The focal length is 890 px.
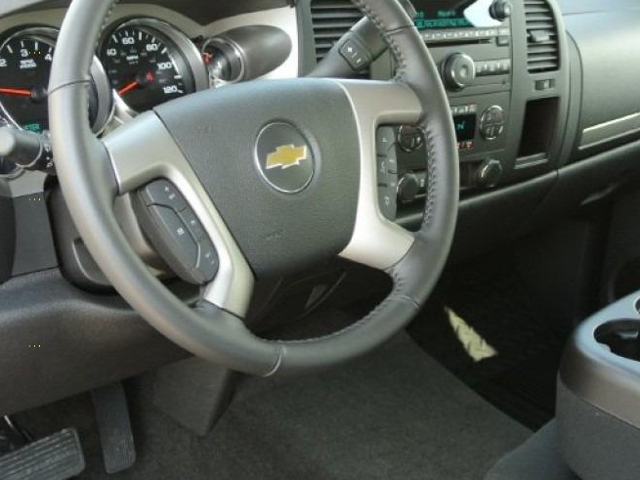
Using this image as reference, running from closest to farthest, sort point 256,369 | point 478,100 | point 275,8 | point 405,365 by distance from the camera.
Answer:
point 256,369 → point 275,8 → point 478,100 → point 405,365

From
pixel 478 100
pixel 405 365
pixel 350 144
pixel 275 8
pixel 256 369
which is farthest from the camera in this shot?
pixel 405 365

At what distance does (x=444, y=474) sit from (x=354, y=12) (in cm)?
104

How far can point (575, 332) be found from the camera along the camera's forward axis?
1459mm

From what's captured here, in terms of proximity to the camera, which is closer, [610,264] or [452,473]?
[452,473]

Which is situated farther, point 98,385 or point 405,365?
point 405,365

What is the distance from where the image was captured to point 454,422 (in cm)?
217

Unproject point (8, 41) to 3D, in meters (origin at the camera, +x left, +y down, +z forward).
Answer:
(0.43, -0.27, 1.24)

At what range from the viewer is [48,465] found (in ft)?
6.19

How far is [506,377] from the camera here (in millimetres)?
2371

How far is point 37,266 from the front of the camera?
4.46 ft

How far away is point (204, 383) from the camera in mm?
2005

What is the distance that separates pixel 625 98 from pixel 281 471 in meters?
1.23

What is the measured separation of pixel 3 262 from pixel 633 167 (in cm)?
172

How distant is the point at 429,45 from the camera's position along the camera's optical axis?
1.74 m

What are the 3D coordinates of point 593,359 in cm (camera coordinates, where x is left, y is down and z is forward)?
(-42, 18, 135)

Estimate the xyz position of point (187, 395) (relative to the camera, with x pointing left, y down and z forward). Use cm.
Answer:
(30, 35, 203)

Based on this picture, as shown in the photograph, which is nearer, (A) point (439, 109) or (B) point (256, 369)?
(B) point (256, 369)

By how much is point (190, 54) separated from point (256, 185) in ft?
1.27

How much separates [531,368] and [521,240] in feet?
1.38

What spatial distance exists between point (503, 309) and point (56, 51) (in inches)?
73.7

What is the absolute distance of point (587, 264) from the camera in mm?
2645

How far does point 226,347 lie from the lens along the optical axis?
3.31 feet
